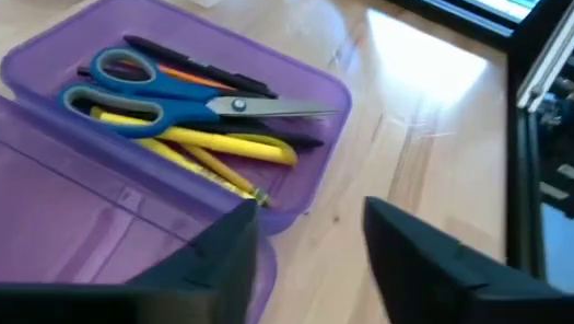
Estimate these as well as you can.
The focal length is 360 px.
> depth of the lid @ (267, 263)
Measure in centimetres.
22.2 centimeters
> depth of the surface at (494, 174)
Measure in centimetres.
32.7 centimeters
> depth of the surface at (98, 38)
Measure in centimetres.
29.6 centimeters
